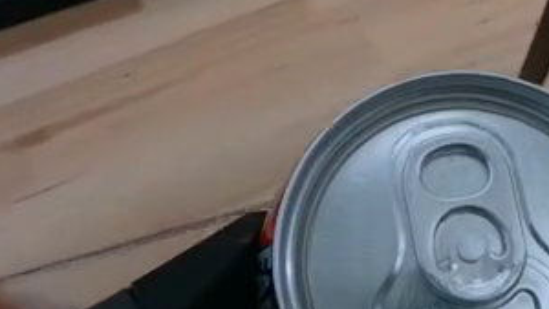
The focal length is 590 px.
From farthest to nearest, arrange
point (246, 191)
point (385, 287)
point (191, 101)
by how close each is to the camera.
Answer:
point (191, 101), point (246, 191), point (385, 287)

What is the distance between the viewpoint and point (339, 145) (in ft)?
0.28

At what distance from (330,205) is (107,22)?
25.6 cm

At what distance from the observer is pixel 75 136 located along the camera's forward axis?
0.29 metres

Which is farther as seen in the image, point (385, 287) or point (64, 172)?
point (64, 172)

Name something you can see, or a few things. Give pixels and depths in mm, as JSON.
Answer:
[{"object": "orange-red Fanta can", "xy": [460, 245], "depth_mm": 76}]

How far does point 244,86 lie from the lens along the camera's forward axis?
0.944 feet

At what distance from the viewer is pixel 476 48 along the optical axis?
27.5cm

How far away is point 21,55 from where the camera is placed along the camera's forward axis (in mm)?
312

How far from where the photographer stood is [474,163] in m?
0.08

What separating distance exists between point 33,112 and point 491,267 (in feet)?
0.87

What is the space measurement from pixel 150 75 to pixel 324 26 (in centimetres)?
8.6

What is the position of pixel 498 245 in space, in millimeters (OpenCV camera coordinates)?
(30, 12, 76)

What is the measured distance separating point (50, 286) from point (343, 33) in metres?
0.17

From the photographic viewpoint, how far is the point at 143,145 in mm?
284

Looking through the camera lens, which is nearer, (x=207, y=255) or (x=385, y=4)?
(x=207, y=255)

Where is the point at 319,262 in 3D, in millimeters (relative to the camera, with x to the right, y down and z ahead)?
(6, 15, 82)

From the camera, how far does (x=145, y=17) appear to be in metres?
0.31
